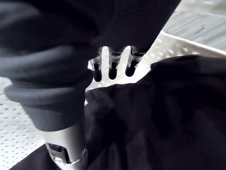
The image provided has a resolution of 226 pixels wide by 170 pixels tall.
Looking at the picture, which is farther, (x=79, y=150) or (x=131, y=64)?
(x=131, y=64)

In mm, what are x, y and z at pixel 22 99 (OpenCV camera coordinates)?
(-42, 5, 52)

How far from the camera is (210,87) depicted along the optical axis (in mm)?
132

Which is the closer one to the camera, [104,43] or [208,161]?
[104,43]

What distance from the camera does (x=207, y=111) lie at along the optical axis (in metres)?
0.12

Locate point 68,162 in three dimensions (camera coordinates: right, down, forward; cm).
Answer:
(-3.3, 6.0, 8.7)

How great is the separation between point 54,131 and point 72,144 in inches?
0.74

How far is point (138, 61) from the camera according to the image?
142mm

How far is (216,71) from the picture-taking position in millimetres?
135

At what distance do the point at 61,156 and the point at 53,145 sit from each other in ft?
0.04

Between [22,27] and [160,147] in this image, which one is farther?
[160,147]

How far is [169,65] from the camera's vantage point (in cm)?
17.1

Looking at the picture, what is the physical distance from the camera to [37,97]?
2.06 inches

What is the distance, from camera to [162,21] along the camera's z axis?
64mm

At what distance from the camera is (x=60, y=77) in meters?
0.05

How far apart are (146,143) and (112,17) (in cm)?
12.1

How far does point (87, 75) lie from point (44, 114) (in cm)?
3.3
